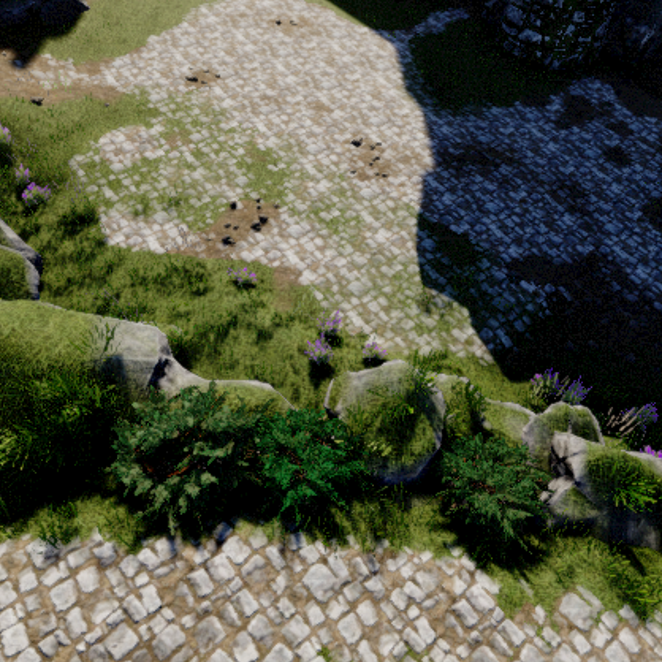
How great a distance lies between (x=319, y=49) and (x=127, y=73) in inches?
291

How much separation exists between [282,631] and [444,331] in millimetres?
8244

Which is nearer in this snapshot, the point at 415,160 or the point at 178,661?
the point at 178,661

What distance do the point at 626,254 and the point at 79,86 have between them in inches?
760

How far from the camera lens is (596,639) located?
6.97 meters

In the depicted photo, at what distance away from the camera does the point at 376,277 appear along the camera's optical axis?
1407 cm

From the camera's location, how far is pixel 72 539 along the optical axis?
24.0 ft

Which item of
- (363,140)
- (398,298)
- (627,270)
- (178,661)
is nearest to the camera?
(178,661)

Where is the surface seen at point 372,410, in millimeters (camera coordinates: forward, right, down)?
(9149, 787, 1486)

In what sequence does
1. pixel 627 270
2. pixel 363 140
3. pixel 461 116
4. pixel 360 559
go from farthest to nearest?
pixel 461 116
pixel 363 140
pixel 627 270
pixel 360 559

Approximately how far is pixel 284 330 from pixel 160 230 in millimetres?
5302

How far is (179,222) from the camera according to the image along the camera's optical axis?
1523 centimetres

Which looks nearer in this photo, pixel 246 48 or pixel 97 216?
pixel 97 216

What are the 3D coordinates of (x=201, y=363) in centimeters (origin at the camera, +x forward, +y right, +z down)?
(1178, -293, 79)

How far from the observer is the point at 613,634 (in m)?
7.02

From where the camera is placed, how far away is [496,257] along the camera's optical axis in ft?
48.0

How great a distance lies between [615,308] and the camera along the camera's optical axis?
14.1 metres

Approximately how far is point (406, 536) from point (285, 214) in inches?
413

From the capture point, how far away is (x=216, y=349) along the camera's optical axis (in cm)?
1202

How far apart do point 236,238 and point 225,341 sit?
3.97 m

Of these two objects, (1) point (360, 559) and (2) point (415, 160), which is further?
(2) point (415, 160)

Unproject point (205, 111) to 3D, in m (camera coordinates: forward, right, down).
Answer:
(18.59, -4.33, -7.57)

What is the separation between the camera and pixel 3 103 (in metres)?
17.3
